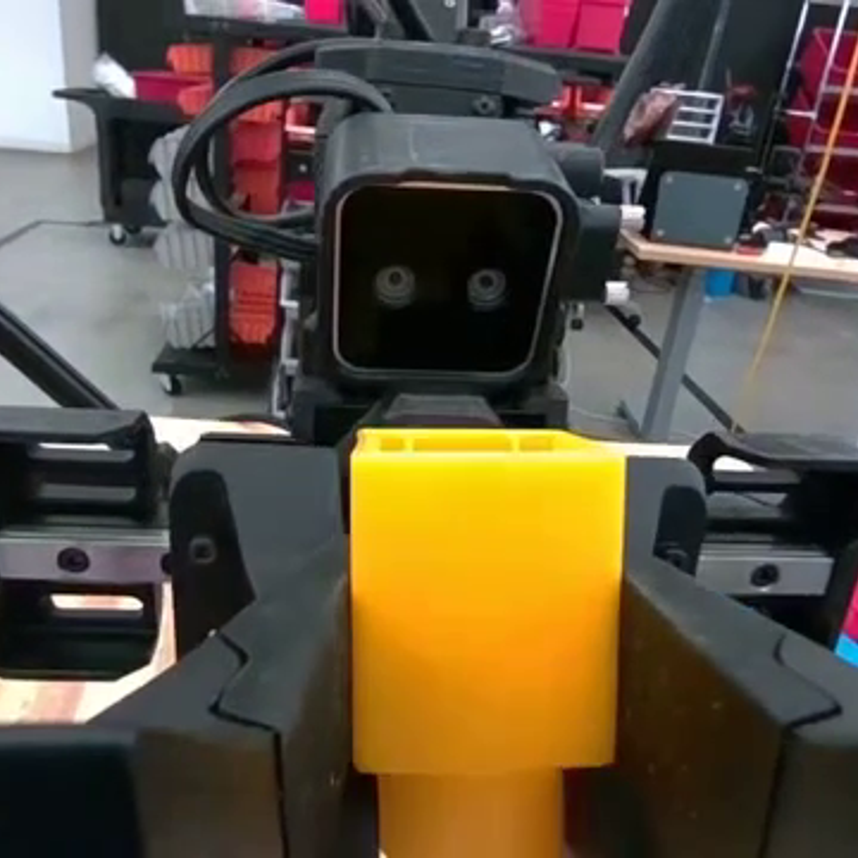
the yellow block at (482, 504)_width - 31 mm.
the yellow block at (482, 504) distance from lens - 84 mm.
